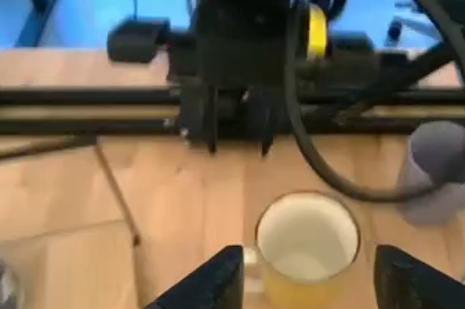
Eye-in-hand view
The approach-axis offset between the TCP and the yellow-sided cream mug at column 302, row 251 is 30.8 cm.
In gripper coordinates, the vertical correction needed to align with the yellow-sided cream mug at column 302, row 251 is 16.5 cm down.
